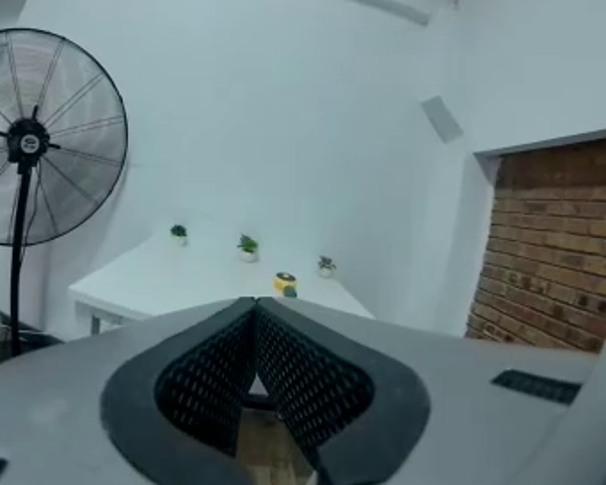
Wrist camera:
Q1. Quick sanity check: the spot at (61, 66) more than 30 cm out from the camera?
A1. Yes.

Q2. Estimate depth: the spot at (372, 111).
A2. About 43.1 in.

